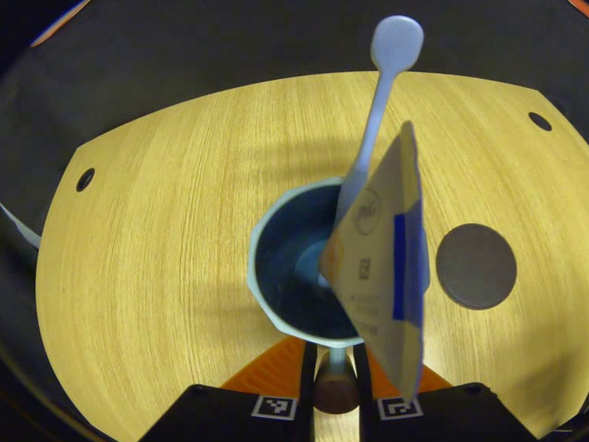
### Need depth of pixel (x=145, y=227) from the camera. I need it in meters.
0.274

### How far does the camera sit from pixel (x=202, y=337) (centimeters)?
21.2

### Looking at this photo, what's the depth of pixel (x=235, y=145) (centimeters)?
30.0

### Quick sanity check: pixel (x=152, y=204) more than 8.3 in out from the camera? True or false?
true

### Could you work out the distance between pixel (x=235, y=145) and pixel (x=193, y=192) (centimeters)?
8.5

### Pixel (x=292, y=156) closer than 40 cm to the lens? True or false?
true

